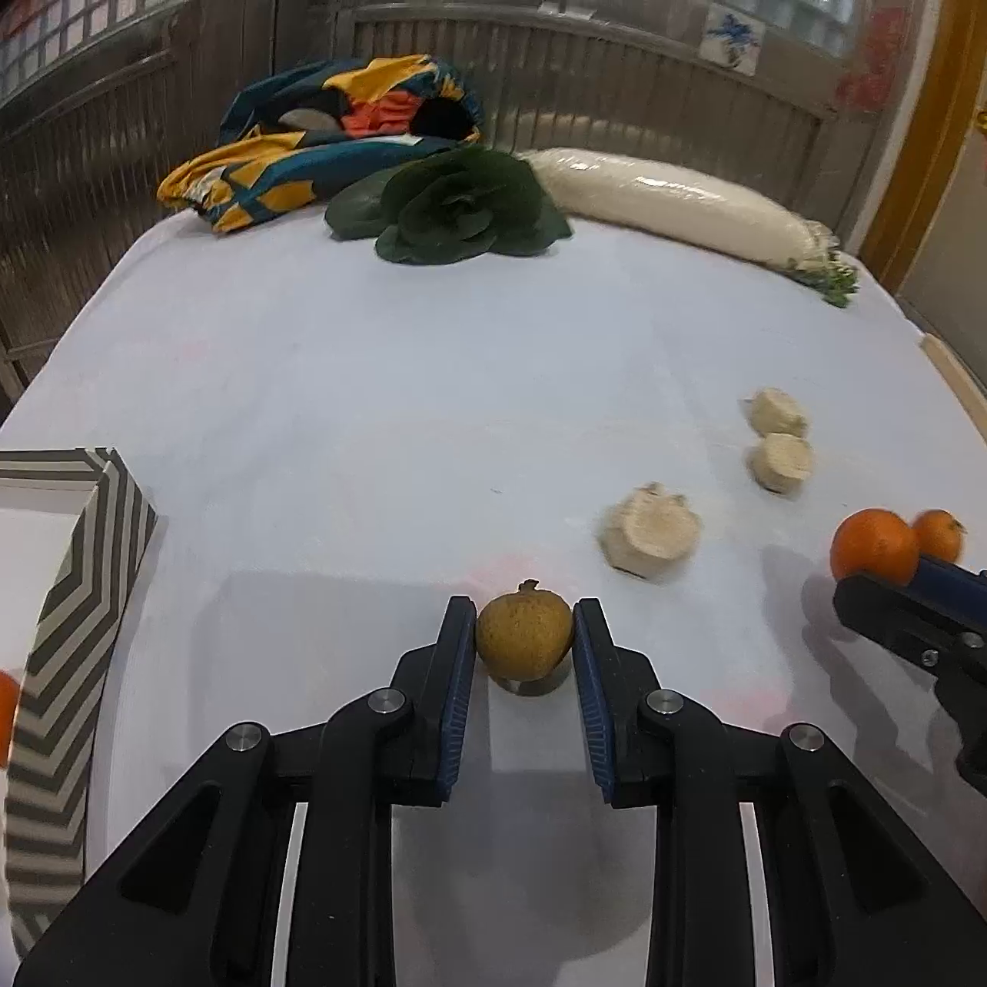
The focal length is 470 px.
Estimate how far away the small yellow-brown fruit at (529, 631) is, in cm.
11.6
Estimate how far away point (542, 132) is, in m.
0.446
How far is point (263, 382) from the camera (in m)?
0.188
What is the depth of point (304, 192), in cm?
31.2
